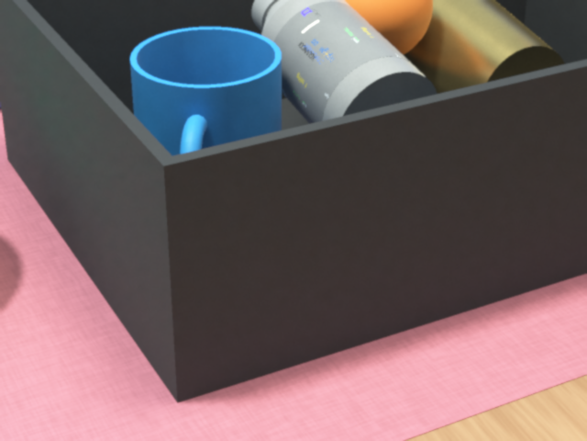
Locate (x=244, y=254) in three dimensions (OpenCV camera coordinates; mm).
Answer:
(-21, 15, 553)

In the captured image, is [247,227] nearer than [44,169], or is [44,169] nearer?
[247,227]

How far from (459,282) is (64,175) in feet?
0.682

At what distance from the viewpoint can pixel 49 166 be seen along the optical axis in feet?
2.244

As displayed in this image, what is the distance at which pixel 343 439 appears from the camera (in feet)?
1.815

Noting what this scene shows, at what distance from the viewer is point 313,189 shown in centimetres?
55.5

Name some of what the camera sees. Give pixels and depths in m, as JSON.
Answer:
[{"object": "bottle", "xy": [336, 59], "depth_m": 0.645}]

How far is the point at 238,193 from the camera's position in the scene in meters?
0.537

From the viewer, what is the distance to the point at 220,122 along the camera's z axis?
0.624m

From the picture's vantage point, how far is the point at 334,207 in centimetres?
56.5

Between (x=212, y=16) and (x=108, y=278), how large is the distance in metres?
0.223

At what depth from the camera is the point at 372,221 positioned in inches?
22.81

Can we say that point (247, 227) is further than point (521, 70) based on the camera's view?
No

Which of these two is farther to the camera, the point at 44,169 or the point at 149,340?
the point at 44,169

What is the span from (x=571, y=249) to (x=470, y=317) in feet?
0.217

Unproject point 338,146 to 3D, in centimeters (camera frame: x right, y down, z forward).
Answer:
(1.9, -3.2, 55.0)

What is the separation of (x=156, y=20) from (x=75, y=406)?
11.12 inches

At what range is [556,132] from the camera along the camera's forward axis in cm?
60.8
